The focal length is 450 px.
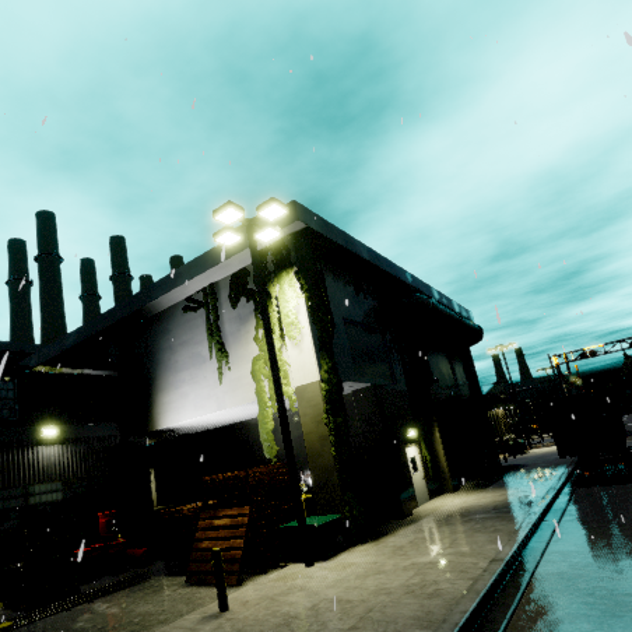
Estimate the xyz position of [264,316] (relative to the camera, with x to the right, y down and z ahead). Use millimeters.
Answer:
(-1513, 49, 12736)

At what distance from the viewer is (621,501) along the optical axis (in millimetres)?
14594

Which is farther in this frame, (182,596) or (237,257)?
(237,257)

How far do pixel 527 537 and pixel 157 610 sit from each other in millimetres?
9040

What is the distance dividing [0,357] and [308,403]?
31837 mm

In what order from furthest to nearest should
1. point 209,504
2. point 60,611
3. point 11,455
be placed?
point 11,455
point 209,504
point 60,611

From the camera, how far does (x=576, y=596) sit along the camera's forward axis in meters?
7.43

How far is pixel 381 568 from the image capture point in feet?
32.0

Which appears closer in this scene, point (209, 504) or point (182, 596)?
point (182, 596)

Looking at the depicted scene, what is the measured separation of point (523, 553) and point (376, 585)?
3769mm

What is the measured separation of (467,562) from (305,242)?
35.1ft

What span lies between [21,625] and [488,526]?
12.3 metres

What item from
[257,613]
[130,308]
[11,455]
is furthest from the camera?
[130,308]

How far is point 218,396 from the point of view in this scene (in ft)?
54.0

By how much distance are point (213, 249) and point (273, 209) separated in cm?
415

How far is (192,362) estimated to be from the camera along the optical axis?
17511 mm

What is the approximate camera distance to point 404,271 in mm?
22416

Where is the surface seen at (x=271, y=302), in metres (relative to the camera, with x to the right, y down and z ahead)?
(-1.62, -0.42, 15.74)

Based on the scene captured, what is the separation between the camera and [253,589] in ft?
31.0

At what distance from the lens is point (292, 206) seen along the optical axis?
14688mm

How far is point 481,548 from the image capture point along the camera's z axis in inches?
402

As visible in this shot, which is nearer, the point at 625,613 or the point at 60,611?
the point at 625,613

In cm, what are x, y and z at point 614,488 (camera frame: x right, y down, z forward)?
(1080, 639, 1702)
